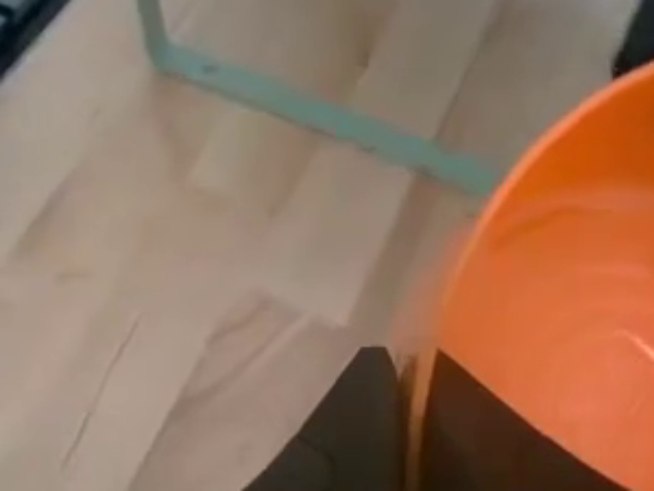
Input: Measure how far the spot at (x=526, y=352) and the spot at (x=642, y=278) are from each other. Measure in centimetres.
Output: 2.8 centimetres.
Input: The spot at (x=315, y=219) — depth?
[A] 15.1 centimetres
[B] 31.5 centimetres
[C] 136.9 centimetres
[D] 65.7 centimetres
Output: [B] 31.5 centimetres
Input: Could you check if the spot at (x=583, y=190) is closer to the camera than 7.8 centimetres?
[A] No
[B] Yes
Output: [A] No
Input: Depth-wise, which is further back, the spot at (x=136, y=289) or the spot at (x=376, y=92)?
[A] the spot at (x=376, y=92)
[B] the spot at (x=136, y=289)
Output: [A] the spot at (x=376, y=92)
Input: depth from camera for the spot at (x=642, y=278)
[A] 13.3 centimetres
[B] 6.8 centimetres
Output: [A] 13.3 centimetres
Input: Depth-wise, the spot at (x=519, y=114) or the spot at (x=526, y=352): which comes first?
[A] the spot at (x=519, y=114)
[B] the spot at (x=526, y=352)
Output: [B] the spot at (x=526, y=352)
